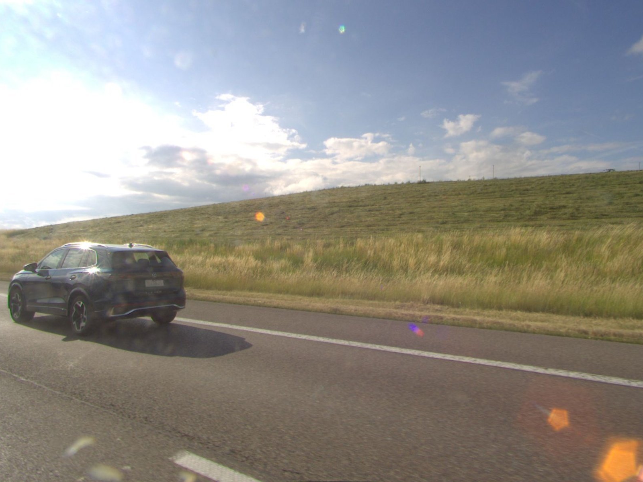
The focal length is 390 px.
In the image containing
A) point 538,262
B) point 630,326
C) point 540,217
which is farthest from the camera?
point 540,217

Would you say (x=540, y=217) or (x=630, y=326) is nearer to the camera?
(x=630, y=326)

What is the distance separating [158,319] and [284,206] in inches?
2424

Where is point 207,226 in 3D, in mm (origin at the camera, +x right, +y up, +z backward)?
(-15274, 1842, -53703)

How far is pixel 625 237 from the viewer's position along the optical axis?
20074mm

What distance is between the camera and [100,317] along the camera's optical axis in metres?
6.83

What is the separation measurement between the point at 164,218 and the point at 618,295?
75008 mm

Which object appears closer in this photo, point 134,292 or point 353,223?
point 134,292

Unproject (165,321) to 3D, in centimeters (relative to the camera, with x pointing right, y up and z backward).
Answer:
(-324, -162, -828)

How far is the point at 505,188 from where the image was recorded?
2213 inches

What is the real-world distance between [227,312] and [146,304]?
3.30 m

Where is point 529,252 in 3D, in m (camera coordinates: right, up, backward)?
(10.99, -0.56, -20.56)

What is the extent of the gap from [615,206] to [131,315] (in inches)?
1531

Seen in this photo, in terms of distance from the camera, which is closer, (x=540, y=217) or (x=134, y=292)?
(x=134, y=292)

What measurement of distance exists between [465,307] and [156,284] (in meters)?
8.17

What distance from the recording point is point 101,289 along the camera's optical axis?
6796mm

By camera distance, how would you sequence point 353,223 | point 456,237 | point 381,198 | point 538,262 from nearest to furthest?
point 538,262, point 456,237, point 353,223, point 381,198

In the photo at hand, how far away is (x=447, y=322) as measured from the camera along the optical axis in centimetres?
863

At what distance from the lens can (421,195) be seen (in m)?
61.7

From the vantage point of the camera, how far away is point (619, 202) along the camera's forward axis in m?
33.8

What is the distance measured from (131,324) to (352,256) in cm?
1602

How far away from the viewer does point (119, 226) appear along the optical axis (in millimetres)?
67848

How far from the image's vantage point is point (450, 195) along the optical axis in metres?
56.1
